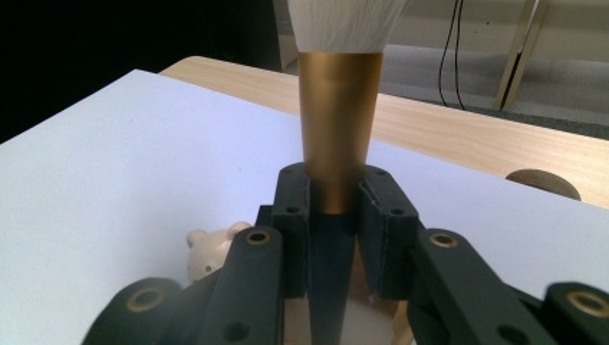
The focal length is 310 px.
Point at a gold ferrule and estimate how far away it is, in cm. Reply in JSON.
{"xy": [339, 78], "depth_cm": 7.4}
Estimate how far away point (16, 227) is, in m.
0.274
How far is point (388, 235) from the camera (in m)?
0.074
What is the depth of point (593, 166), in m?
0.252
